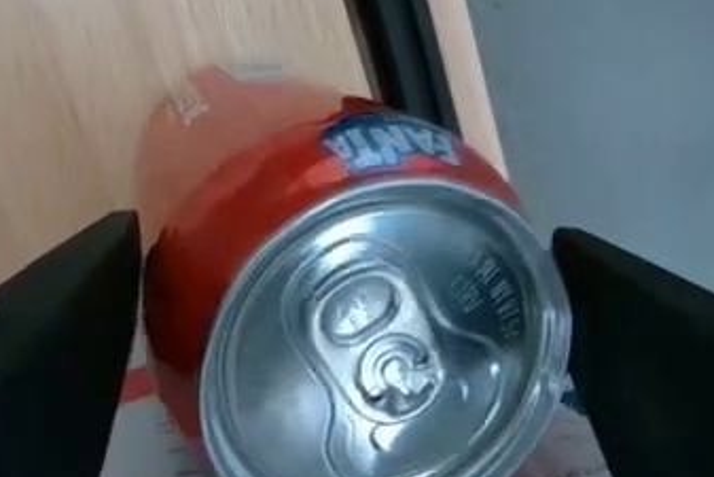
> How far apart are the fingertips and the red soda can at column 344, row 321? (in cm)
1.7 centimetres.
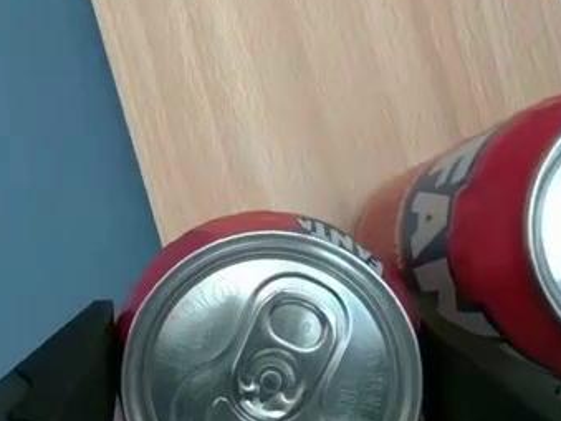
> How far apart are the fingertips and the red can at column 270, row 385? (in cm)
1.8 centimetres.
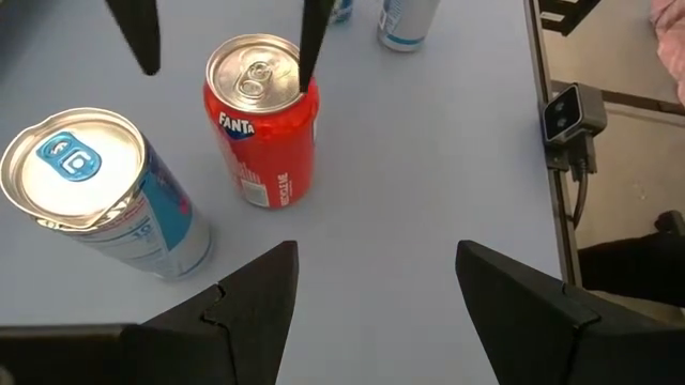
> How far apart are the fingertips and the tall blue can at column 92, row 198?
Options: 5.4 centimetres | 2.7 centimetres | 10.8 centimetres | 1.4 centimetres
10.8 centimetres
